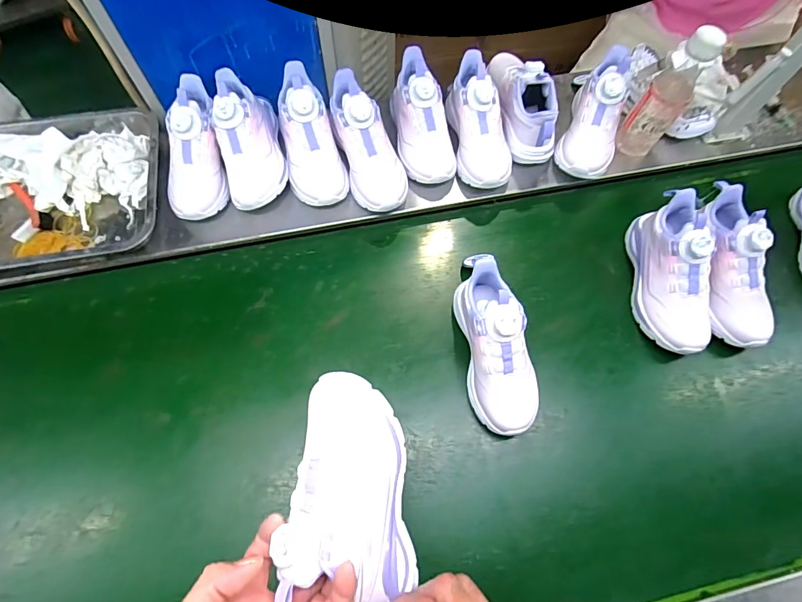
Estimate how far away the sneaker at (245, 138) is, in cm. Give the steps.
Opposite edges: (227, 67), (263, 207)
Physical span across the line of sight ~ 21.3 cm
Apparent span = sqrt((263 - 227)**2 + (207 - 67)**2) = 145 px
Focal length ~ 430 px
Distance from the camera = focal length * physical span / apparent span = 430 * 21.3 / 145 = 63.2 cm
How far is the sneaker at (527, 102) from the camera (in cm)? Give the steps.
Opposite edges: (507, 52), (537, 164)
Physical span across the line of sight ~ 17.9 cm
Apparent span = sqrt((537 - 507)**2 + (164 - 52)**2) = 116 px
Distance from the camera = focal length * physical span / apparent span = 430 * 17.9 / 116 = 66.4 cm
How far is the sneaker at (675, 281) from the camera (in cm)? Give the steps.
Opposite edges: (669, 191), (685, 354)
Physical span across the line of sight ~ 23.4 cm
Apparent span = sqrt((685 - 669)**2 + (354 - 191)**2) = 164 px
Distance from the camera = focal length * physical span / apparent span = 430 * 23.4 / 164 = 61.4 cm
